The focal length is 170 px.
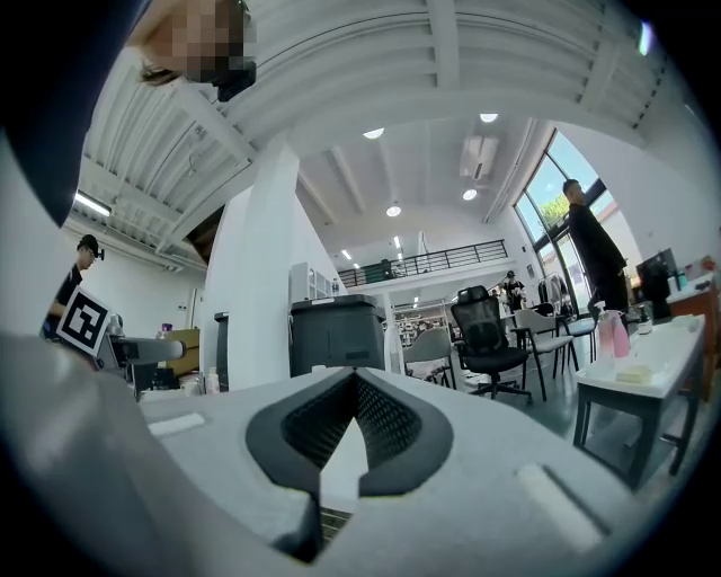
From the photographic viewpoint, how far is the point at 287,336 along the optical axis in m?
0.877

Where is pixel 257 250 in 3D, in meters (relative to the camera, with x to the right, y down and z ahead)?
(-0.522, -0.182, 0.785)

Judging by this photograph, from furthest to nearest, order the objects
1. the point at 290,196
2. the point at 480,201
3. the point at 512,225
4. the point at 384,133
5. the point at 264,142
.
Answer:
the point at 480,201 > the point at 512,225 > the point at 384,133 > the point at 264,142 > the point at 290,196

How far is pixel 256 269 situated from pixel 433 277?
5909 millimetres

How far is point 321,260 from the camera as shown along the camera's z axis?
3617 millimetres

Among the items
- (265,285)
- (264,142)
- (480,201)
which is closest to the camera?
(265,285)

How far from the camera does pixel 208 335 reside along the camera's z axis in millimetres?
1116

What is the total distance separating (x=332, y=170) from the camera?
4.984m

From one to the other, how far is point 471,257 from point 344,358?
6607 mm

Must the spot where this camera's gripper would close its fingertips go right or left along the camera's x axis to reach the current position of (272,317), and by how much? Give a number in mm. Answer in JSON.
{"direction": "left", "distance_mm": 434}

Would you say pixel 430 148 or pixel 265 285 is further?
pixel 430 148

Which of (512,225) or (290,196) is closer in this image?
(290,196)

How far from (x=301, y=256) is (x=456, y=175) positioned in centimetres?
571.4

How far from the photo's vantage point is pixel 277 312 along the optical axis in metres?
0.842

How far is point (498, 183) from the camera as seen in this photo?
13.577ft

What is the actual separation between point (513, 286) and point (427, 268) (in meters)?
3.416

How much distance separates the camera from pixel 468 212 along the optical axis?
5793 millimetres

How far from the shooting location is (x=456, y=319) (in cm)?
166.0

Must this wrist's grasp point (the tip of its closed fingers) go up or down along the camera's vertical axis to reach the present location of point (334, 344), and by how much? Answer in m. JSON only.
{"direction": "down", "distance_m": 0.254}

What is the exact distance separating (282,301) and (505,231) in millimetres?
7625

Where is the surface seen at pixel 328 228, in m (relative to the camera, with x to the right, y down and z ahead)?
(-1.370, -2.551, 7.167)

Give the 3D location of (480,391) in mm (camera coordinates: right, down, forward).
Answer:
(1114, 972, 1228)

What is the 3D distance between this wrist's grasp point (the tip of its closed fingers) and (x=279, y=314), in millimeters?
860

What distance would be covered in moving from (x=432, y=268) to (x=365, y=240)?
9.319ft

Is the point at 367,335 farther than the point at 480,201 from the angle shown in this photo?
No

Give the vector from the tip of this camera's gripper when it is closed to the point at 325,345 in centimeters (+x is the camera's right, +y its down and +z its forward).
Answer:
(-17.9, 26.4, 77.0)

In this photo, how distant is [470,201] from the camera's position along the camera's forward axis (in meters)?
5.701
